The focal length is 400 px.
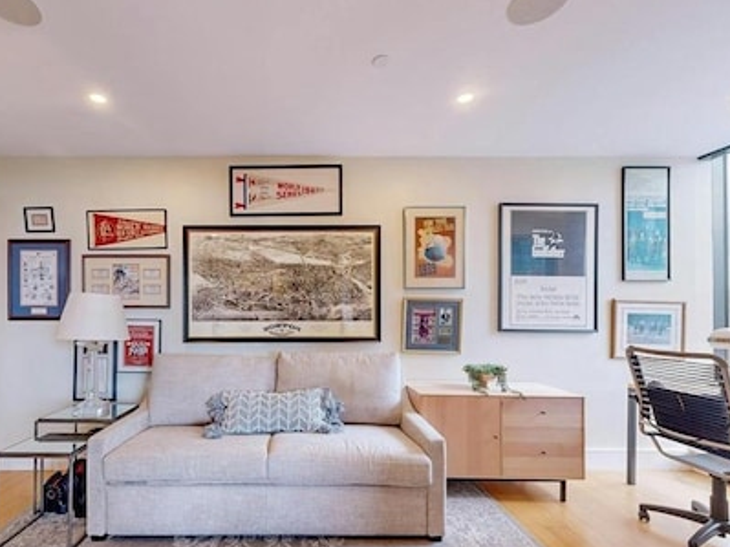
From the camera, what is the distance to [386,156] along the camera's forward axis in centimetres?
328

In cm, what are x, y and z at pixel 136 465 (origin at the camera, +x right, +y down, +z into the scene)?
(-120, 101, 181)

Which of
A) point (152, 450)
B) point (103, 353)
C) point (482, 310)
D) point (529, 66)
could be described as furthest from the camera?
point (482, 310)

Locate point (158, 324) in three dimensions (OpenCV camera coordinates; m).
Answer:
(-1.63, 0.40, 2.82)

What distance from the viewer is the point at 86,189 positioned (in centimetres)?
284

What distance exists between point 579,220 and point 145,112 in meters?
3.22

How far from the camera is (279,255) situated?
3024 millimetres

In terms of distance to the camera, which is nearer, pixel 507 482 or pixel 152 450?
pixel 152 450

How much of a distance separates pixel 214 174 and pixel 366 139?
3.88ft

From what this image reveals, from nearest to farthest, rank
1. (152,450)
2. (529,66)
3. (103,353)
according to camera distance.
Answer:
(152,450), (529,66), (103,353)

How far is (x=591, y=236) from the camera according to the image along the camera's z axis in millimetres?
3474

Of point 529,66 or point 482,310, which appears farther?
point 482,310

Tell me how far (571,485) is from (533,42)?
2.78m

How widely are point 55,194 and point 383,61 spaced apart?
2.61 meters

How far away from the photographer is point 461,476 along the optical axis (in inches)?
104

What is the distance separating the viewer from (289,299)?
9.86 feet

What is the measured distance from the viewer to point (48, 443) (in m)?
1.86

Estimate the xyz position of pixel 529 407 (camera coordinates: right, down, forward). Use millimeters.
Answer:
(1027, 897, 2751)

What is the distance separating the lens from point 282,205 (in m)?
3.08

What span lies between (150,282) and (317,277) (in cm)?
130

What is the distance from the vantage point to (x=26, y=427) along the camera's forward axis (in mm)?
2555

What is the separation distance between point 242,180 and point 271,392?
1.63 meters

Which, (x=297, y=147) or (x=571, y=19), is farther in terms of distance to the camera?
(x=297, y=147)
